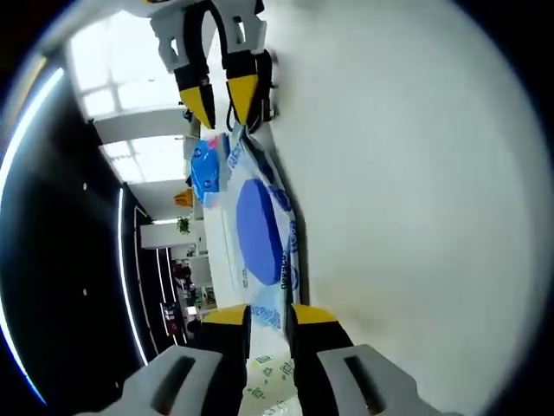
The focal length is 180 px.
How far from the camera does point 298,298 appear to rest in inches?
5.42

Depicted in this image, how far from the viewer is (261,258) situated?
0.606 feet

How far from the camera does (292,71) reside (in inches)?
4.96

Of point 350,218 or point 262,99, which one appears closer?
point 350,218

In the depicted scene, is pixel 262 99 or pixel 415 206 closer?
pixel 415 206

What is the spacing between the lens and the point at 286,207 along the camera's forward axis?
0.144 metres

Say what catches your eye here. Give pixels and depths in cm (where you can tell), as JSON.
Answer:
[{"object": "green-patterned paper", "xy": [264, 394]}, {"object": "white table", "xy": [415, 198], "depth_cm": 6.2}, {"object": "small blue packet", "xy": [206, 168], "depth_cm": 31.9}]

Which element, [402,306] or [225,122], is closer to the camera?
[402,306]

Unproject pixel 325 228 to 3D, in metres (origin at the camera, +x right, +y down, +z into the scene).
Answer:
(0.035, 0.006, 0.120)

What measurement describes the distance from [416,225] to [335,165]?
0.200ft

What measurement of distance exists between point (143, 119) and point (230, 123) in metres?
3.034

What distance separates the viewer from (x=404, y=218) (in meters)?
0.069

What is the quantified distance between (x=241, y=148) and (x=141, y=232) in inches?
220.16

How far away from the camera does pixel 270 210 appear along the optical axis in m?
0.173

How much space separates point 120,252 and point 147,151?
7.332ft

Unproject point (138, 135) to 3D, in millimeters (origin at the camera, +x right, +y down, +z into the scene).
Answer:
(-2423, -1501, 2337)

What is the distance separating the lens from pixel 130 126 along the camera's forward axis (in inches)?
80.58

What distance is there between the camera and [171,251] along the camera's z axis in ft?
15.621
